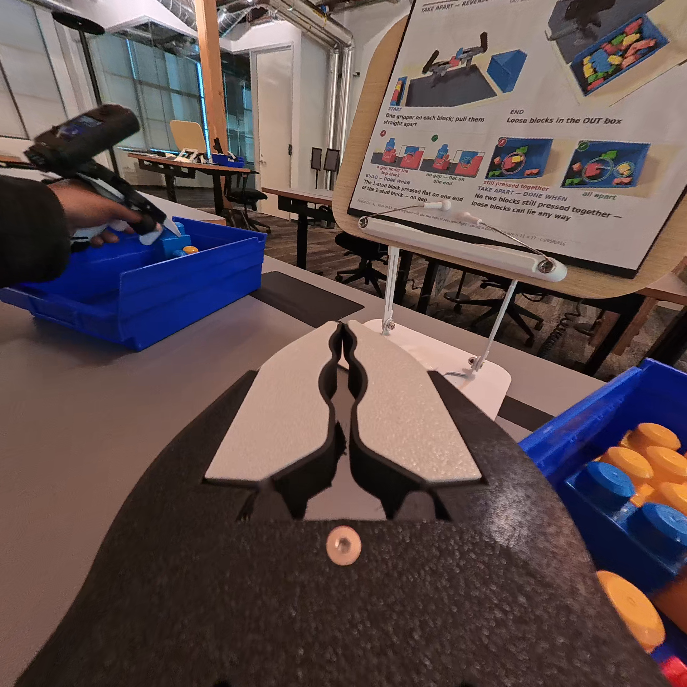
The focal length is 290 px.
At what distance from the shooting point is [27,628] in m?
0.146

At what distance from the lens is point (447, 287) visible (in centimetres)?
307.6

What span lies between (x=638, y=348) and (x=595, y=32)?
2.865 m

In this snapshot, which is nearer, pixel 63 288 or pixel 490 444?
pixel 490 444

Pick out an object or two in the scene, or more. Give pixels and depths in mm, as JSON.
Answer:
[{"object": "table", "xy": [111, 390], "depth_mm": 292}]

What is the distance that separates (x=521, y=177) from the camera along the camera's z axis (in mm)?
260

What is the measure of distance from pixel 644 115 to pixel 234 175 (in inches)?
169.31

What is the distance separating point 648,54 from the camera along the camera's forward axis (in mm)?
213

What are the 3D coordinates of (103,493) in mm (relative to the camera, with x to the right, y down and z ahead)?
(-171, 107, 206)

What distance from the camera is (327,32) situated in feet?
12.516

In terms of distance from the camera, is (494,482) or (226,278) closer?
(494,482)

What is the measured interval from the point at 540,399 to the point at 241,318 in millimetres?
433

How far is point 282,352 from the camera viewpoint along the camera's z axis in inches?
4.11

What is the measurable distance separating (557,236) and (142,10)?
641.4cm

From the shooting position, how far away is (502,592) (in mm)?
44

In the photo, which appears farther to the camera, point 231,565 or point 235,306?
point 235,306

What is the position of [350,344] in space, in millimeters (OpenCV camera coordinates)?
(3, 0, 114)

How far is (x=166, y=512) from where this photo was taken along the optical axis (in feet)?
0.189
